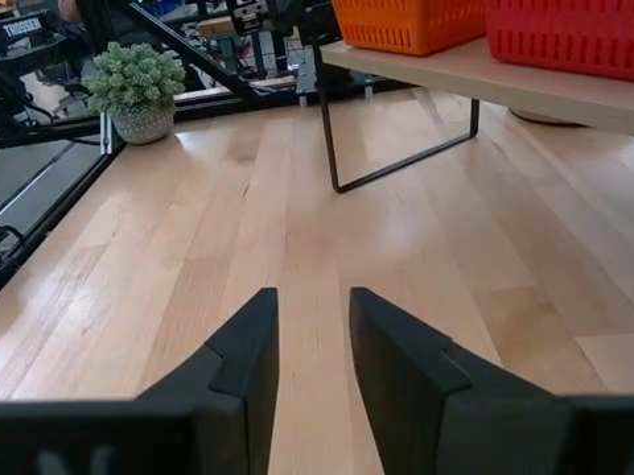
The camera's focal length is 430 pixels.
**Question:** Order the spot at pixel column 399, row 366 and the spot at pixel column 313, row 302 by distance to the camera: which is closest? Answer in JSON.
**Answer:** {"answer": "spot at pixel column 399, row 366"}

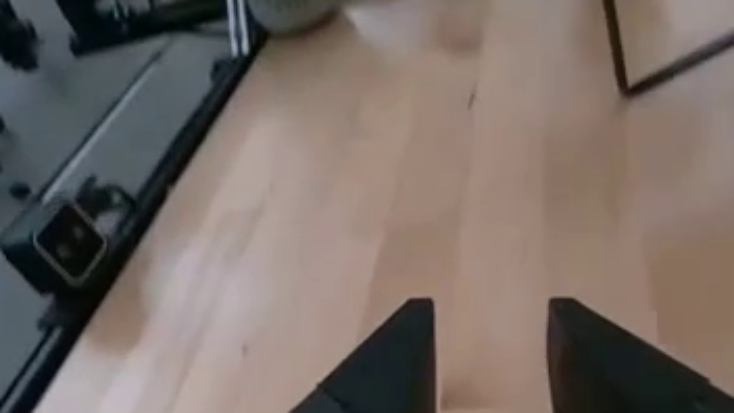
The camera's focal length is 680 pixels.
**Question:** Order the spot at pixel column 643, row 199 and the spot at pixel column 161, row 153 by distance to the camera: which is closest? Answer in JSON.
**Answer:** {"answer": "spot at pixel column 643, row 199"}

